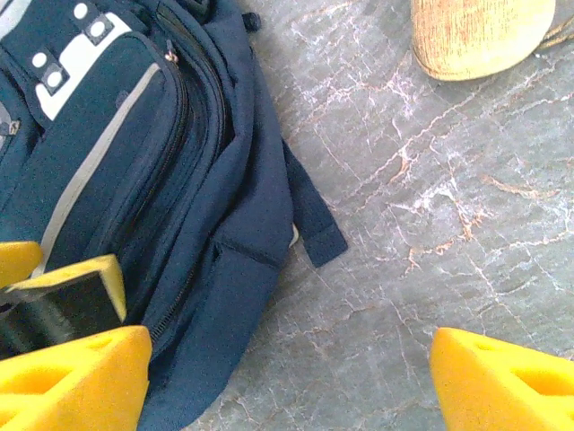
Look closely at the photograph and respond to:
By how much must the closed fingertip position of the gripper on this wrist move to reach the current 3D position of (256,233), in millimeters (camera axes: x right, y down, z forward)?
(-20, -23, 108)

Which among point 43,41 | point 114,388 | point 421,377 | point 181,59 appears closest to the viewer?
point 114,388

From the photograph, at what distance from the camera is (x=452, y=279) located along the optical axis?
17.4 cm

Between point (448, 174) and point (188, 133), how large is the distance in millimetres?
152

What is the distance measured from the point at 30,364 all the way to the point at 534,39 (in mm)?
211

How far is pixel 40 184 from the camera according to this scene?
0.907ft

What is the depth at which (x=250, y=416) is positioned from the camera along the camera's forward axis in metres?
0.221

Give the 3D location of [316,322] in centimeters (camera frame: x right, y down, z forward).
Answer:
(1.5, 6.6, 20.9)

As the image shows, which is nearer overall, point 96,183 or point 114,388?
point 114,388

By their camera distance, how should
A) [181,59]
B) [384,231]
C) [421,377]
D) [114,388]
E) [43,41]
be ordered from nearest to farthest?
[114,388], [421,377], [384,231], [181,59], [43,41]

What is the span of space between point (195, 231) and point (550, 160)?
7.13 inches

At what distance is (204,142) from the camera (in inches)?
8.33

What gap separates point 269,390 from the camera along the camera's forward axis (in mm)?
218

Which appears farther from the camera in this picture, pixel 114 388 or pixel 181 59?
pixel 181 59

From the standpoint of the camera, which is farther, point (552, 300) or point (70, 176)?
point (70, 176)

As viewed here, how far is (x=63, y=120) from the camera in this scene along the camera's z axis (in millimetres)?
275

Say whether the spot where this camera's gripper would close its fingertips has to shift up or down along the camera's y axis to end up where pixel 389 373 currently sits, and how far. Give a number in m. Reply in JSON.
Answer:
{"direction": "down", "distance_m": 0.048}

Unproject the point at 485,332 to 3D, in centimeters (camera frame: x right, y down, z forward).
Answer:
(9.1, 5.6, 16.3)

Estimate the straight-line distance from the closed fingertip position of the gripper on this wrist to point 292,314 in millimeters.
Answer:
128

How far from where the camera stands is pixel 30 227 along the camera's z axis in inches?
10.85

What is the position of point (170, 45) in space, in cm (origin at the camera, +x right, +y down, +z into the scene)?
(-8.1, -11.2, 23.4)

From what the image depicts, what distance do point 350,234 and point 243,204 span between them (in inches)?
2.56

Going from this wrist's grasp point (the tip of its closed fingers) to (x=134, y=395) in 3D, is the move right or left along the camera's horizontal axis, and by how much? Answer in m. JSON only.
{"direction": "left", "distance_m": 0.039}

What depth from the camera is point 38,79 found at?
32.1 centimetres

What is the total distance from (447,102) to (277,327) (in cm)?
16.5

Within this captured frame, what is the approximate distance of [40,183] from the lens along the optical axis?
27.7 centimetres

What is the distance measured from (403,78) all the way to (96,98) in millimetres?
218
